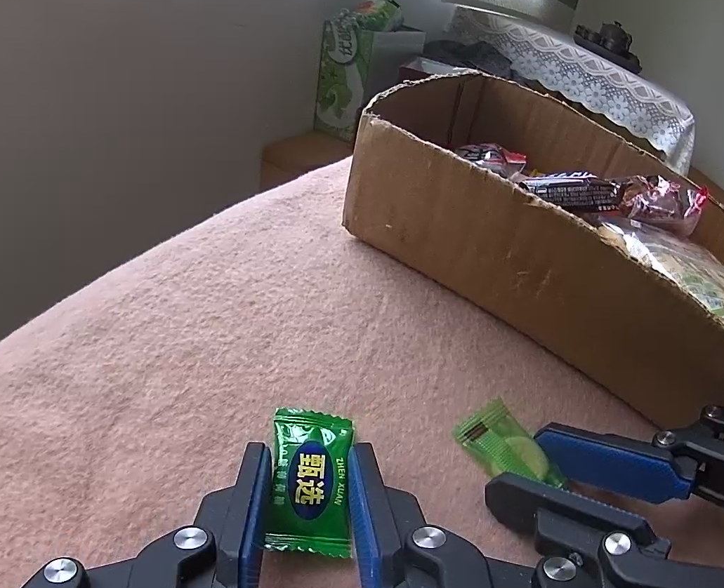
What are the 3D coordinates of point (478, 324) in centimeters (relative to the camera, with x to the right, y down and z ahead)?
(5.0, 1.2, 18.0)

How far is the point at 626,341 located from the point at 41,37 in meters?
0.609

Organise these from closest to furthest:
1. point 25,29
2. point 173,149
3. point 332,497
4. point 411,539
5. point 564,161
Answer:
point 411,539, point 332,497, point 564,161, point 25,29, point 173,149

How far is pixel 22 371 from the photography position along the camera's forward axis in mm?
122

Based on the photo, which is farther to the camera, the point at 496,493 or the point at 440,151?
the point at 440,151

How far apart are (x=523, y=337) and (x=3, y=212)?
59.9 centimetres

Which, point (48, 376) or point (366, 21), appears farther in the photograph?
point (366, 21)

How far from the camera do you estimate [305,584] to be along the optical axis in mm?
97

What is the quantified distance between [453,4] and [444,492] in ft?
4.176

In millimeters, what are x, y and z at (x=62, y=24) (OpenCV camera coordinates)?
(-342, -347, 354)

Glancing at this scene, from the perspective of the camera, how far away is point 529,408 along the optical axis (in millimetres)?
153

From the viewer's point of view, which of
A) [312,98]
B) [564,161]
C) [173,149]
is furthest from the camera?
[312,98]

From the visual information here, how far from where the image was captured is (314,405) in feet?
0.453

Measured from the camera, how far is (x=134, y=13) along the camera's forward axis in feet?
1.404

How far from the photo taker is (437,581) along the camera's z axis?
0.066 metres

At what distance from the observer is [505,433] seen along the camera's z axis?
0.140 metres

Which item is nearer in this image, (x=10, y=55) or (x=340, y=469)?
(x=340, y=469)

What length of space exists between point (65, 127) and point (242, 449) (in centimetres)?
54.5

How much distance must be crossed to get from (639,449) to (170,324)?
171mm

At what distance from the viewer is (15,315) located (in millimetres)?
500

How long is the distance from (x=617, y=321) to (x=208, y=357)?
0.490ft

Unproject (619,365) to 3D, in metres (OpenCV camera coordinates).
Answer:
(0.105, 0.025, 0.152)

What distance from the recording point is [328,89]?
806 millimetres
